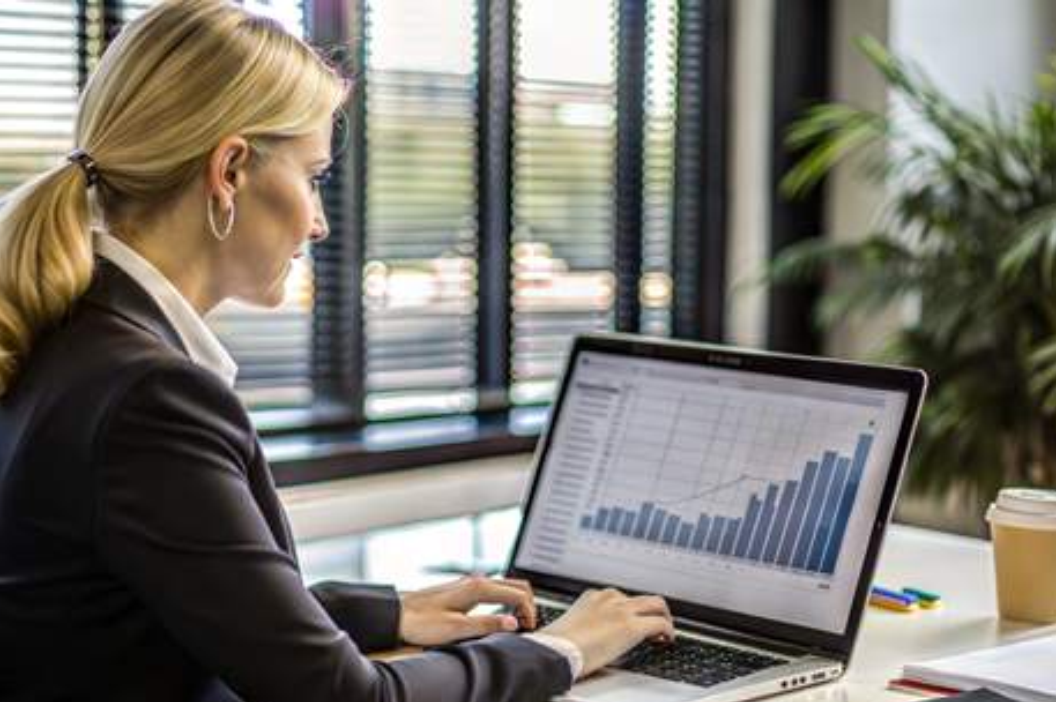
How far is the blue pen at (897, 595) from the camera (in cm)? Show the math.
Edge pixels: (872, 590), (917, 598)
True size across the view ≈ 5.1 cm
Size in pixels = √((917 - 872)² + (598 - 590)²) = 46 px
Focal length ≈ 1850 px
Depth = focal length · true size / size in pixels = 1850 · 5.1 / 46 = 205.1 cm
